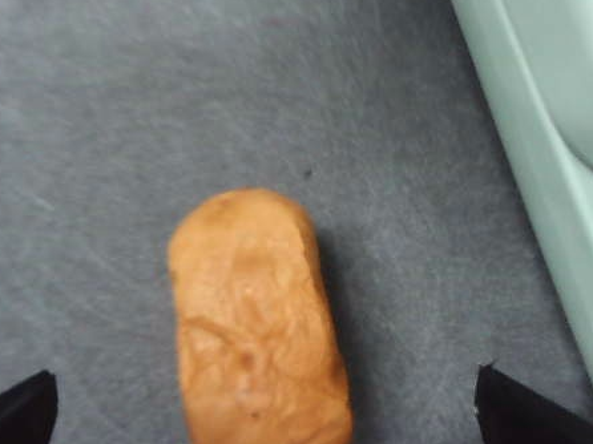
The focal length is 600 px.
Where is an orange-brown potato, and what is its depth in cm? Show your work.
Position in the image: (263, 386)
Edges: (179, 354), (332, 329)
Size in the image = √((332 - 179)² + (354 - 329)²) = 155 px
Actual size ≈ 4.6 cm
Depth = focal length · actual size / size in the image = 600 · 4.6 / 155 = 17.8 cm
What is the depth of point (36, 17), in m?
0.245
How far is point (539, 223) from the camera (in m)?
0.195
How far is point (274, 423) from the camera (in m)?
0.169
